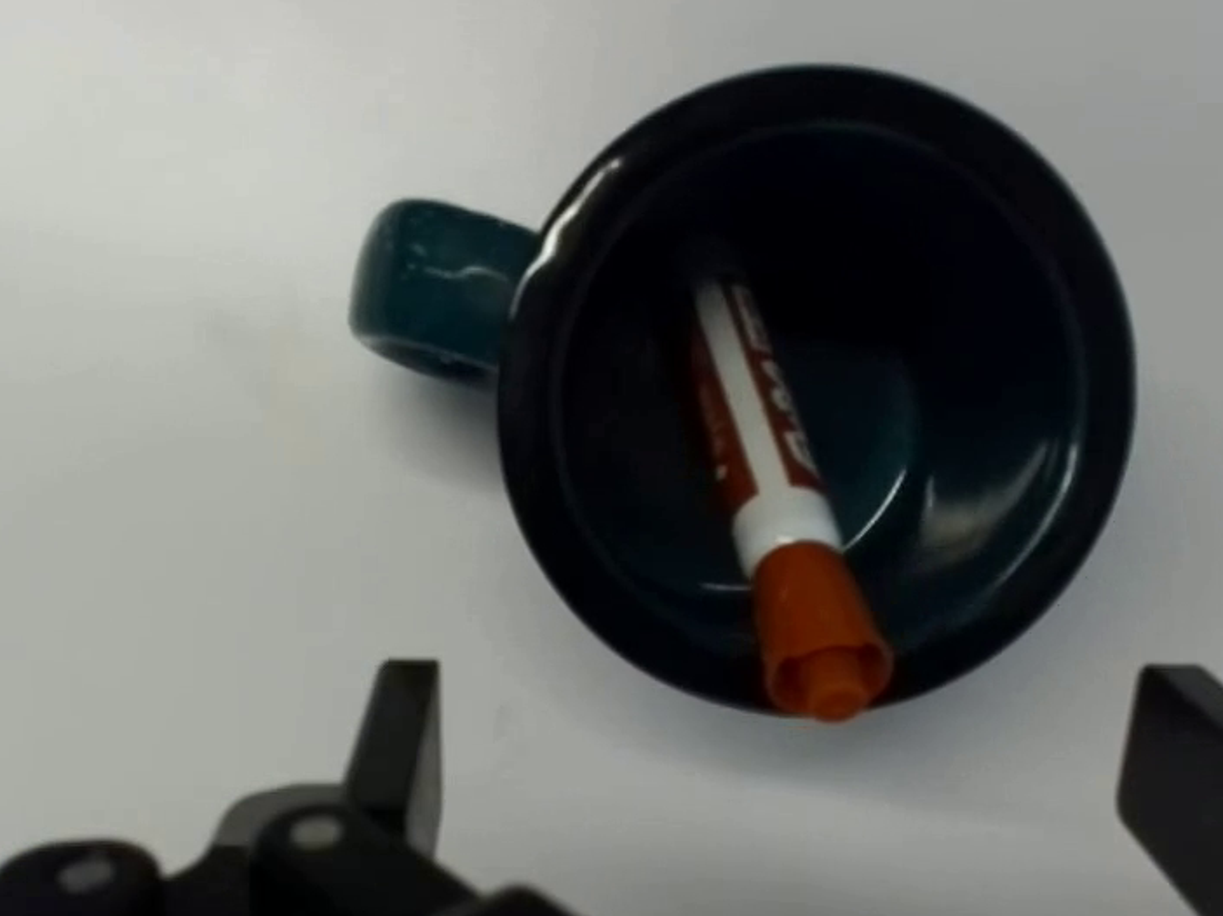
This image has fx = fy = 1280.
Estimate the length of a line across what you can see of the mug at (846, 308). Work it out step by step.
True size ≈ 10.2 cm
Edges: (533, 554), (1039, 158)
Size in the image = sqrt((1039 - 533)^2 + (554 - 158)^2) = 643 px
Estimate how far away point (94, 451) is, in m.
0.295
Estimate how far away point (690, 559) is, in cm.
22.7
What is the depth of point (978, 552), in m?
0.218
